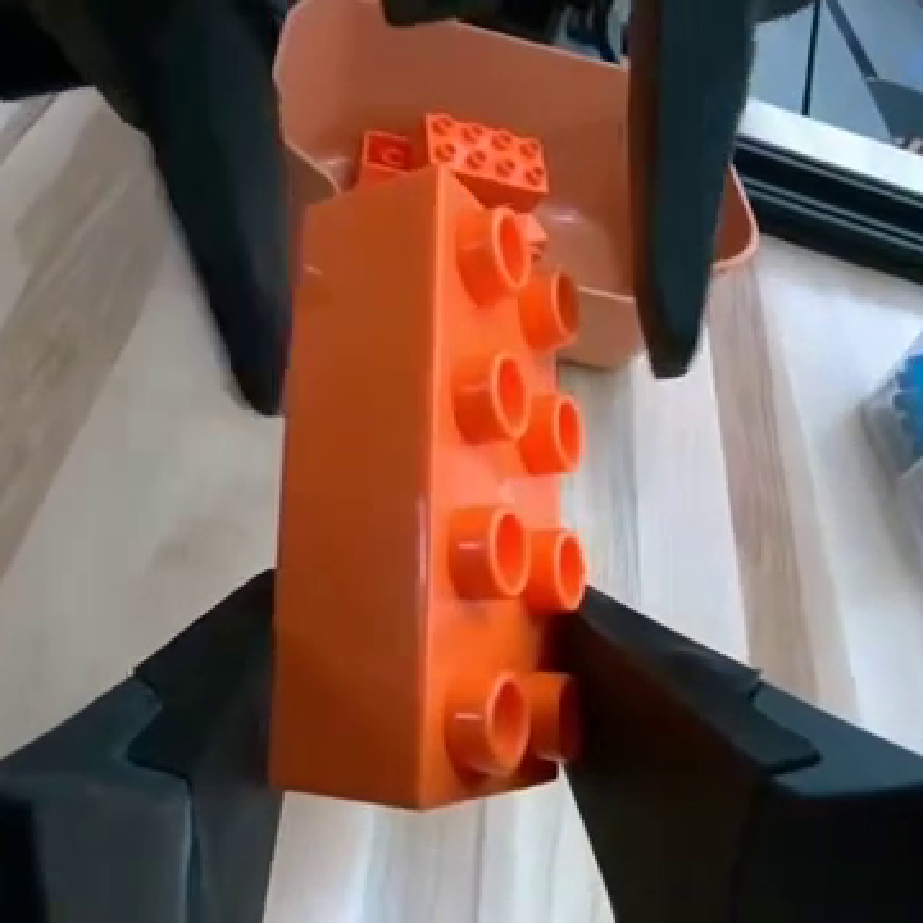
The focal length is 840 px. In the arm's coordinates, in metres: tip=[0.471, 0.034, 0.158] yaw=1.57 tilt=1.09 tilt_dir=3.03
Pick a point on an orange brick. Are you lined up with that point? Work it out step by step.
Orange brick: pixel (424, 501)
Where the gripper would land if lowered straight down: (432, 613)
Offset right in the picture ≈ -0.009 m
Offset up in the picture ≈ -0.003 m
Picture right, in the arm's axes = (cos(yaw), sin(yaw)) = (cos(1.57), sin(1.57)) = (0.001, 1.000)
Picture up, in the arm's axes = (-sin(yaw), cos(yaw)) = (-1.000, 0.001)
Move = offset right · picture right + offset up · picture up = -0.009 · (0.001, 1.000) + (-0.003) · (-1.000, 0.001) = (0.003, -0.009) m
Target = tip + move = (0.471, 0.034) + (0.003, -0.009) = (0.474, 0.025) m
Length of the move = √(0.003² + (-0.009)²) = 0.009 m
Lined up (within 0.02 m)? 0.009 < 0.02, so yes
